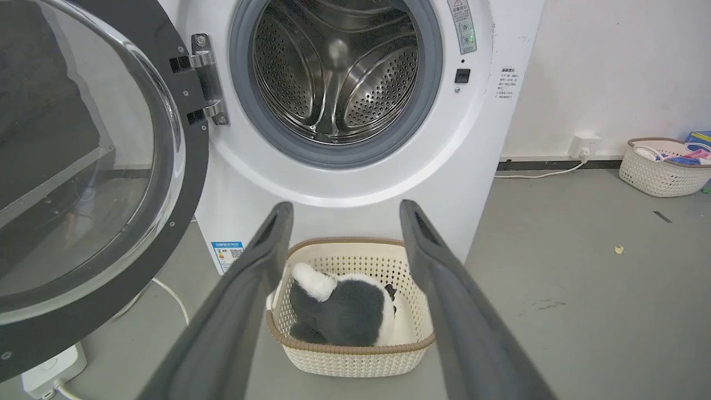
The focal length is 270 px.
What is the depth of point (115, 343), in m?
0.552
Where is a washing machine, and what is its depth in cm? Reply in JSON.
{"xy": [211, 109], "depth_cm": 43.2}
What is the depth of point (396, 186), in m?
0.543
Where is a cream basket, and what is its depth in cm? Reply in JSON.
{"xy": [374, 257], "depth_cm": 60.6}
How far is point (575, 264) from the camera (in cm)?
72.0
